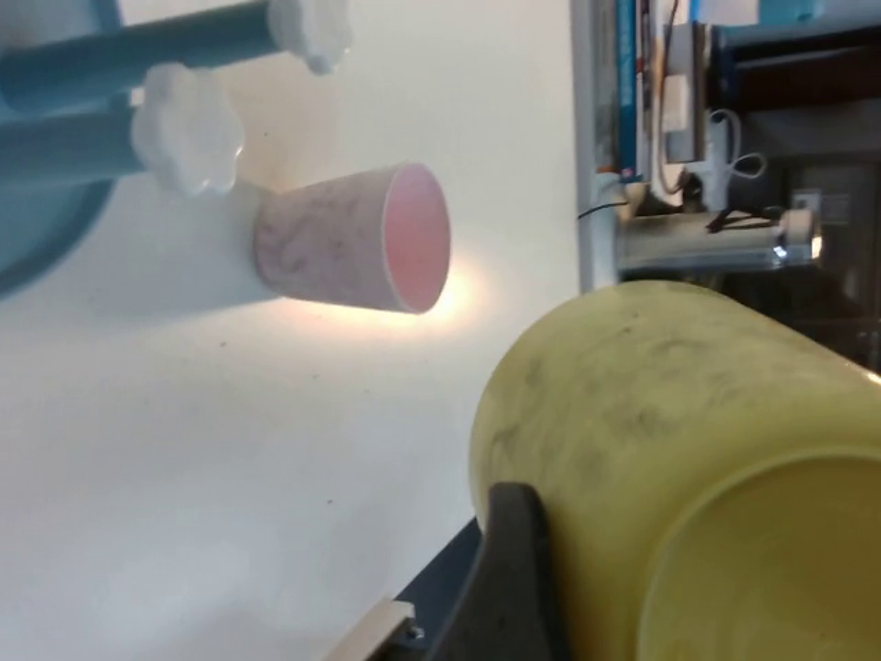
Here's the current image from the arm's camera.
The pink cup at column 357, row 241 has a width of 0.064 metres.
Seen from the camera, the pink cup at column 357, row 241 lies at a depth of 0.386 metres.
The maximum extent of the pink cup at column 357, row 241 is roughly 0.101 metres.
